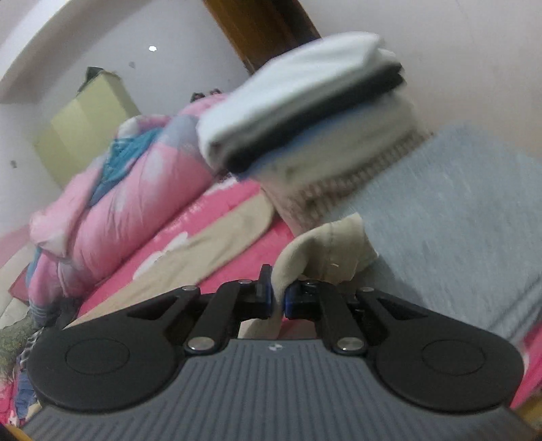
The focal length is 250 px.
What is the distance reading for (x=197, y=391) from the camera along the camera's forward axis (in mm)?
41

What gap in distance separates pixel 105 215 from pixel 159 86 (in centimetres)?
203.3

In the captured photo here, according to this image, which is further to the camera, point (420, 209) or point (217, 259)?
point (217, 259)

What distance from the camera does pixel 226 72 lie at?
2223mm

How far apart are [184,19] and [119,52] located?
2.479ft

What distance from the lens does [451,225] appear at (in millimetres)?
163

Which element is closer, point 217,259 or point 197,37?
point 217,259

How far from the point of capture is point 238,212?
543 mm

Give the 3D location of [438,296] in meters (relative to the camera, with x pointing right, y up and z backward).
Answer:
(0.107, -0.052, -0.135)

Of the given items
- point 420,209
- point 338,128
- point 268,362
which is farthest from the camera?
point 338,128

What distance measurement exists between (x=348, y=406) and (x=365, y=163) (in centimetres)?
27.1

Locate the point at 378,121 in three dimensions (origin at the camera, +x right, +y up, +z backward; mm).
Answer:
(115, 105, -253)

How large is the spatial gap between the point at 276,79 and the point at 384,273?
203 mm

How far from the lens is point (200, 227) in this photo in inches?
23.69

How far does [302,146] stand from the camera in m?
0.245

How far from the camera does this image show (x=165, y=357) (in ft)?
0.163

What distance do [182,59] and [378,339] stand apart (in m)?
2.746

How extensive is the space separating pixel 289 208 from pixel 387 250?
0.433 ft

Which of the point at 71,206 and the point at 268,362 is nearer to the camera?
the point at 268,362

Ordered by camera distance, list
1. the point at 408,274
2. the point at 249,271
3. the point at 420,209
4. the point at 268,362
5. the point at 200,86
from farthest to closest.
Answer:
the point at 200,86 > the point at 249,271 > the point at 420,209 > the point at 408,274 > the point at 268,362

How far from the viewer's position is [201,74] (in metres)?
2.178

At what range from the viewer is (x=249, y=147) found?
233 millimetres

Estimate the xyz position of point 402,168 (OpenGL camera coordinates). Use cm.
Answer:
(13.1, 4.9, -23.5)
